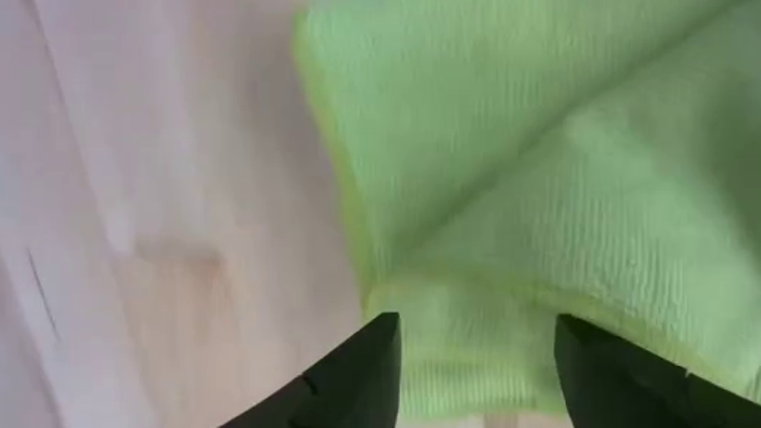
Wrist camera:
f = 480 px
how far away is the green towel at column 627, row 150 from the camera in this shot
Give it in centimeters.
11.2cm
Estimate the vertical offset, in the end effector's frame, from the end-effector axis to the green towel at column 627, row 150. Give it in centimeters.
3.8cm up
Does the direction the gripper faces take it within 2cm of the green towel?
No
